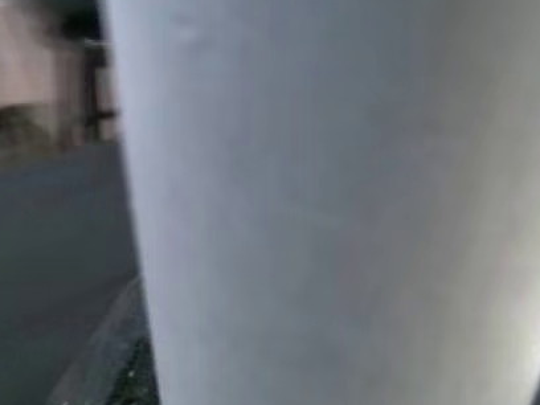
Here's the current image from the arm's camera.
What's the camera depth reading for point column 426, row 335?
That's 5.7 cm.

Please report the distance between the lens and point column 212, row 205.
5.6 cm from the camera.

Say the depth of point column 496, row 105.
That's 4.8 cm.

